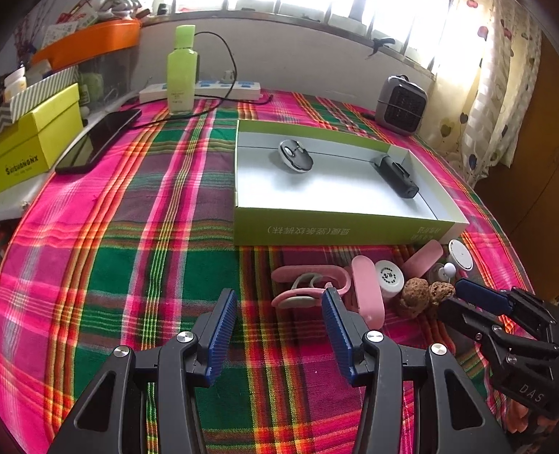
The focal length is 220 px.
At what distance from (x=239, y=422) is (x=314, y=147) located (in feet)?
0.89

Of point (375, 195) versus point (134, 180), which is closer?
point (134, 180)

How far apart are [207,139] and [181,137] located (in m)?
0.04

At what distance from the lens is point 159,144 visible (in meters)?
0.23

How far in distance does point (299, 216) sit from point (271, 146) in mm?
144

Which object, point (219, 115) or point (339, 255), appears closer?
point (339, 255)

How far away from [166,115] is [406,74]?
2.368ft

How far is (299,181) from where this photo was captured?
21.8cm

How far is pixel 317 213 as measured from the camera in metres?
0.14

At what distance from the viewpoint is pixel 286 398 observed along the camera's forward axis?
0.09m

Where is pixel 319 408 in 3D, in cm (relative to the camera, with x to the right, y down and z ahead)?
(2.2, 9.8, 9.0)

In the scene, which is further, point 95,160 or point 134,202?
point 95,160

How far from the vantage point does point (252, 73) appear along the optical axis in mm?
505

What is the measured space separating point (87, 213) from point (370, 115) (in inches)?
22.61

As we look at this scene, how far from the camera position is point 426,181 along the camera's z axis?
24.2cm

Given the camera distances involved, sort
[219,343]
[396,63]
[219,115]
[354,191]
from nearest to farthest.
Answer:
[219,343] → [354,191] → [219,115] → [396,63]

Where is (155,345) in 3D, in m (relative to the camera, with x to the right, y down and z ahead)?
(-0.070, 0.066, 0.099)

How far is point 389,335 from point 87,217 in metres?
0.26

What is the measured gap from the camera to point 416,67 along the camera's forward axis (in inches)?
19.81

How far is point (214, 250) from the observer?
0.488 feet

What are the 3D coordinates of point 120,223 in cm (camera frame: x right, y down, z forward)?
(-12.9, -0.5, 14.8)

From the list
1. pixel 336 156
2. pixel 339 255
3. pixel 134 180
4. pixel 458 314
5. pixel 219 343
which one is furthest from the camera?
pixel 336 156

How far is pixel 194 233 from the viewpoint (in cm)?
15.5
